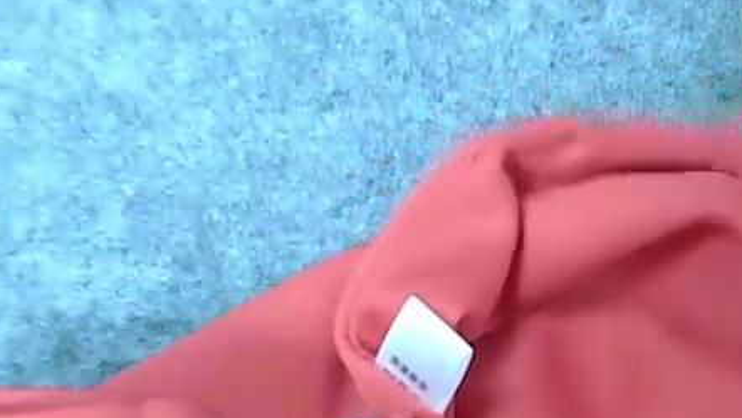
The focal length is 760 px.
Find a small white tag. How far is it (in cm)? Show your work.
Location: (427, 356)
Endpoints: (391, 326), (458, 381)
Size in the image = sqrt((458 - 391)**2 + (381 - 326)**2) = 87 px
Actual size ~ 1.6 cm
Depth = focal length * actual size / size in the image = 760 * 1.6 / 87 = 14.0 cm
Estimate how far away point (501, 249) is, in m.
0.136
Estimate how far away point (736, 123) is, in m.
0.149
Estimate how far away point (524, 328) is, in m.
0.144
